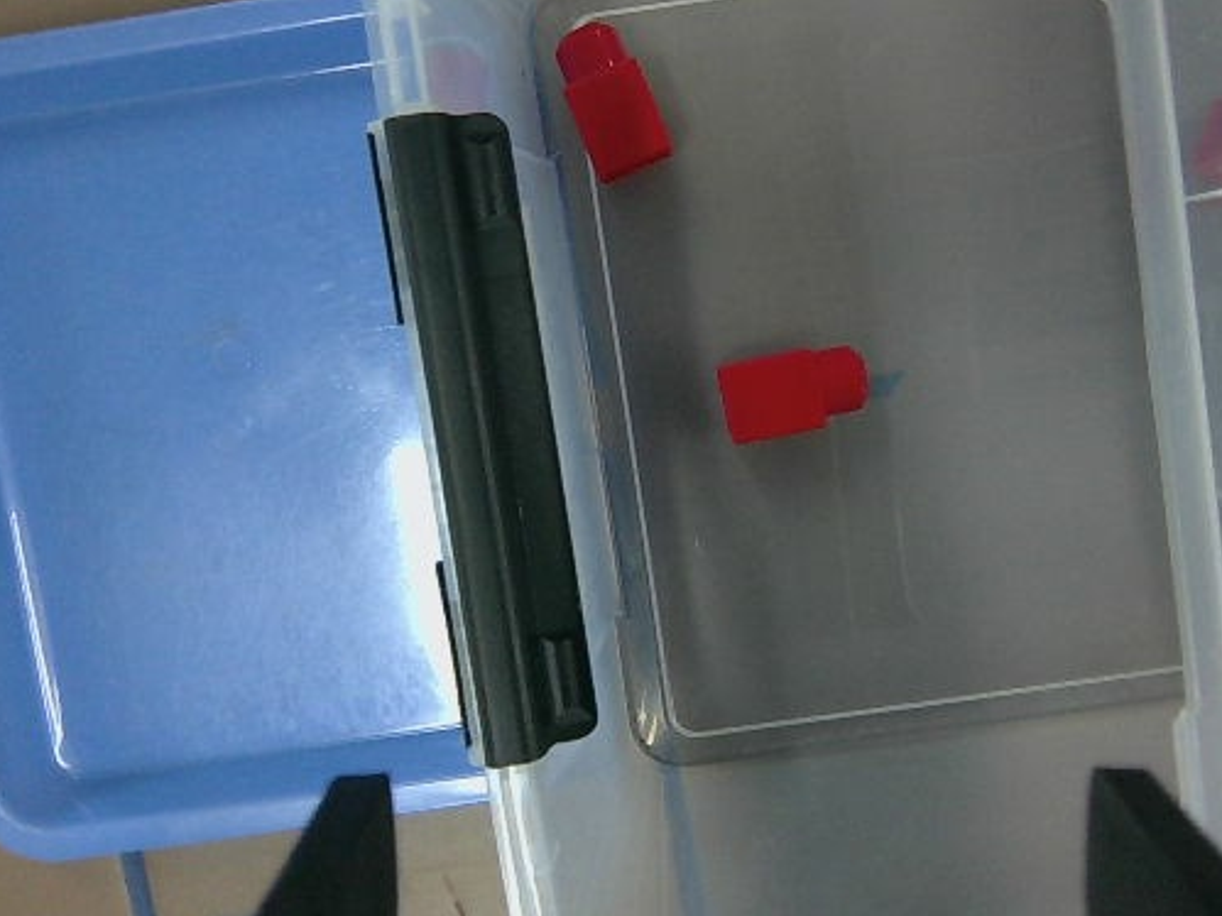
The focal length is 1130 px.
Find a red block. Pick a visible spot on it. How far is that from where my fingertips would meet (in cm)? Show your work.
Where the fingertips would meet: at (747, 781), depth ≈ 16.0 cm
Red block: at (613, 101), depth ≈ 43.2 cm
Ahead = object depth - fingertip depth = 43.2 - 16.0 = 27.2 cm
Right of the fingertips ≈ -3.1 cm
Down from the fingertips ≈ -16.0 cm
Straight-line distance = √(ahead² + right² + down²) = √(27.2² + (-3.1)² + (-16.0)²) = 31.7 cm
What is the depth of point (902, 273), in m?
0.471
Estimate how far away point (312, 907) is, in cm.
11.3
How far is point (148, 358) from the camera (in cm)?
47.5
